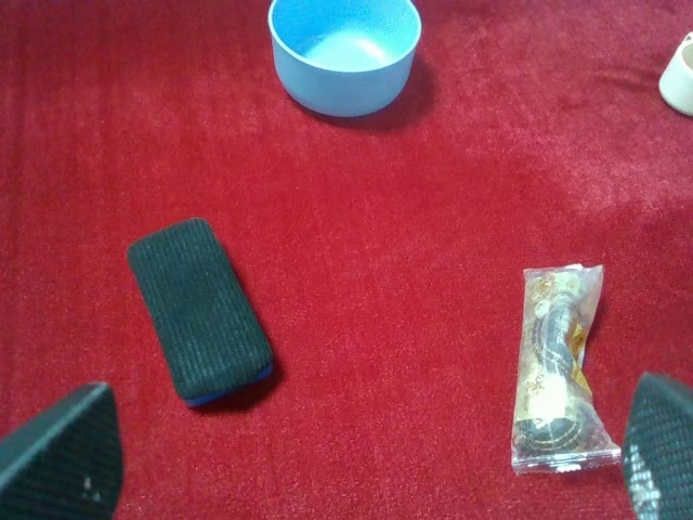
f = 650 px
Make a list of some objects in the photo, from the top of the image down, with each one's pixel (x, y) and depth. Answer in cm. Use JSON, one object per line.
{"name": "light blue bowl", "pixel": [335, 57], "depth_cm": 54.7}
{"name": "clear plastic snack packet", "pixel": [558, 428], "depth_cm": 35.9}

